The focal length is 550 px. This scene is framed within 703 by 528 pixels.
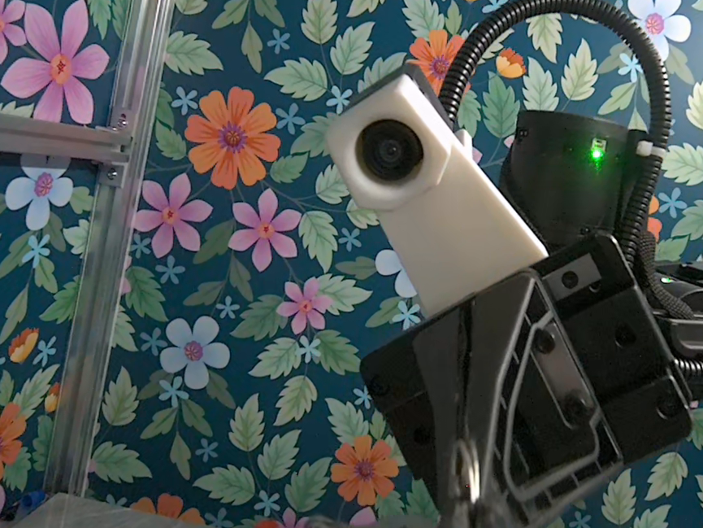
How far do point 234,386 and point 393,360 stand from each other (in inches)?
23.94

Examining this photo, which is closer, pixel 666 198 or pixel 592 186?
pixel 592 186

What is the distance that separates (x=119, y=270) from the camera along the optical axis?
0.784m

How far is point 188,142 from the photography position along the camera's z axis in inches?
29.76

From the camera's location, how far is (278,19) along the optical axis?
0.715 m

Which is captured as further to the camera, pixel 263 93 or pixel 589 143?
pixel 263 93

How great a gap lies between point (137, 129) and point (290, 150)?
0.183 m

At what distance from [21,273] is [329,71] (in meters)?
0.391

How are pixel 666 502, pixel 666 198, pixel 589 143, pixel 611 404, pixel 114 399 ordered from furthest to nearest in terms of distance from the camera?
1. pixel 114 399
2. pixel 666 502
3. pixel 666 198
4. pixel 589 143
5. pixel 611 404

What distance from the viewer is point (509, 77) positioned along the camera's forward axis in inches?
25.84

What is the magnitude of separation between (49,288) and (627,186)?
2.191ft

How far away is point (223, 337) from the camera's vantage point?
775mm

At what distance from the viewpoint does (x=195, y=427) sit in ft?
2.610

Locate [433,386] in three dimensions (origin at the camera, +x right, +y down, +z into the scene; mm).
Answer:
(25, 33, 163)

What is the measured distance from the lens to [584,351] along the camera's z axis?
18.2 centimetres

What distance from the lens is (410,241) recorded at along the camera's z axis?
0.664 feet

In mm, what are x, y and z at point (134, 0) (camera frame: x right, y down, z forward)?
(-253, -303, 719)
